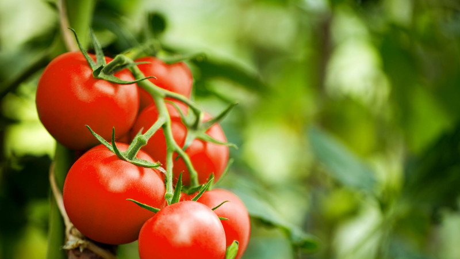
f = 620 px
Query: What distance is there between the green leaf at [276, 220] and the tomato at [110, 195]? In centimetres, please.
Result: 17.5 centimeters
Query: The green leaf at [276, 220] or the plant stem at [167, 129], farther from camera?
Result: the green leaf
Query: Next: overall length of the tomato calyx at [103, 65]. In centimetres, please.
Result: 5.5 centimeters
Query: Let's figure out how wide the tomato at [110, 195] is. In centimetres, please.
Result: 6.2 centimeters
